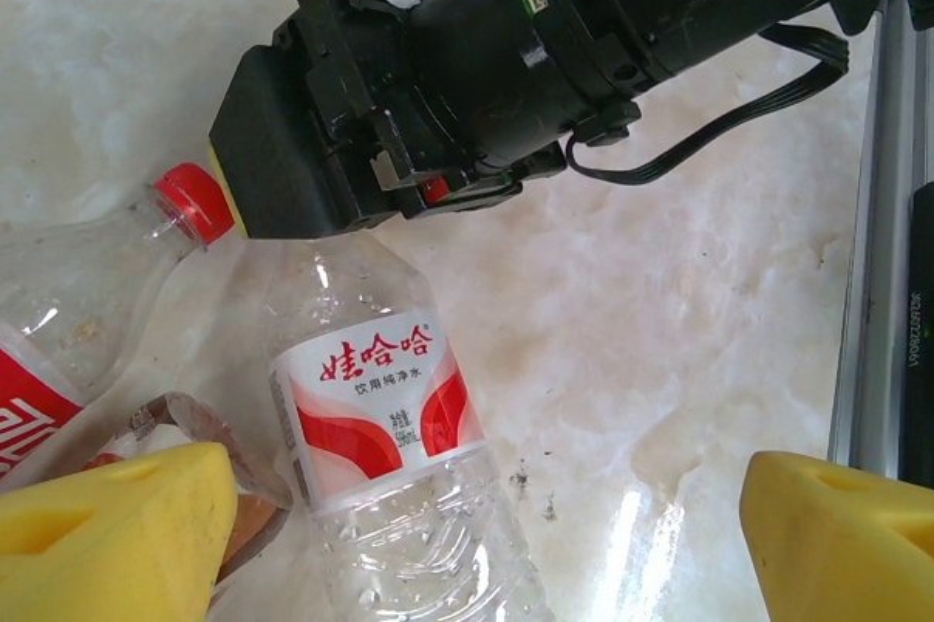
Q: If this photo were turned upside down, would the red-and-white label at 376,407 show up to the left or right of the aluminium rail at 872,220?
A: right
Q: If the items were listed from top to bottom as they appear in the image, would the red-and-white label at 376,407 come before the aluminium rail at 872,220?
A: no
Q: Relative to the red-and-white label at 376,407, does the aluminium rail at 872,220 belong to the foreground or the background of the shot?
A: the background
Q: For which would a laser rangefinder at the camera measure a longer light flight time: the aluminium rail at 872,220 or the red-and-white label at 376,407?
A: the aluminium rail
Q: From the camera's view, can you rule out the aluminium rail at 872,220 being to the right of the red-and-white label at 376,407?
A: no
